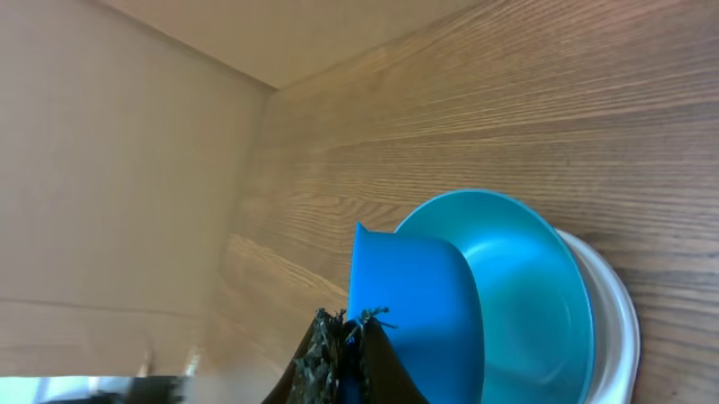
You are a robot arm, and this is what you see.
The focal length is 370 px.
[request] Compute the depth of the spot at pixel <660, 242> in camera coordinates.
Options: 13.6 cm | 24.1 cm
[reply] 24.1 cm
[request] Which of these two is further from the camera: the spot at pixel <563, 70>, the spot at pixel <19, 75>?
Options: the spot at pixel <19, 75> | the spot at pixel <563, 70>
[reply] the spot at pixel <19, 75>
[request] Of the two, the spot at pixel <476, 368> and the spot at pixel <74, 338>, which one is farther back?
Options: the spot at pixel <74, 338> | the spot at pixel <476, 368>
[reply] the spot at pixel <74, 338>
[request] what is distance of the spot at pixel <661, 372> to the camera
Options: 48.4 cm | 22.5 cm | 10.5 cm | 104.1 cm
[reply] 22.5 cm
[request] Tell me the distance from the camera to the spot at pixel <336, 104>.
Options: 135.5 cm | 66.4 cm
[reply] 66.4 cm
